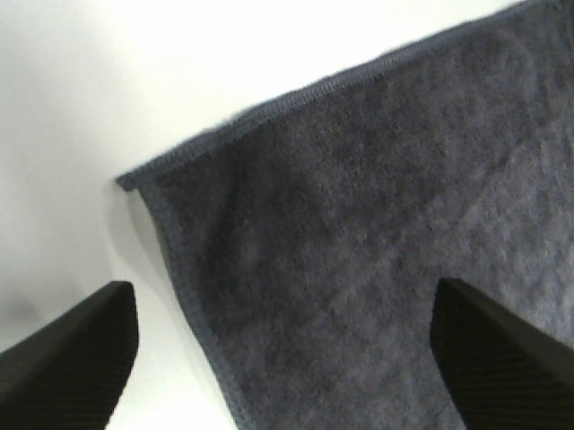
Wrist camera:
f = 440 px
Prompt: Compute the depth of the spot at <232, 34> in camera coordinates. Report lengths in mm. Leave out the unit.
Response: 155

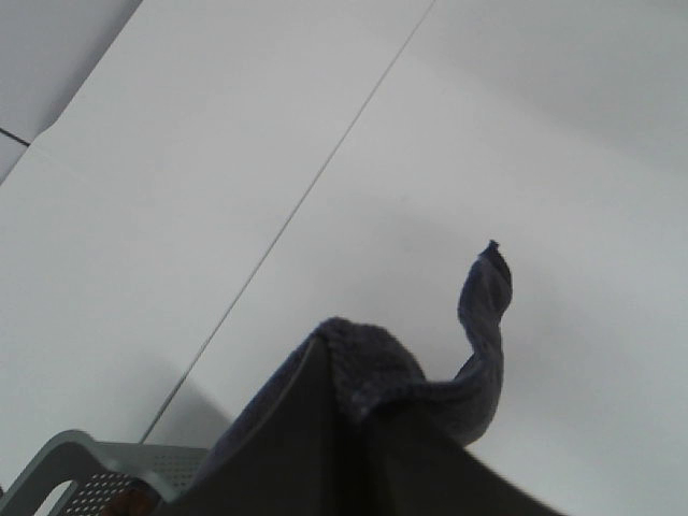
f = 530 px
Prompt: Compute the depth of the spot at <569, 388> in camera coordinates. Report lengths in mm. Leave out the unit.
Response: 495

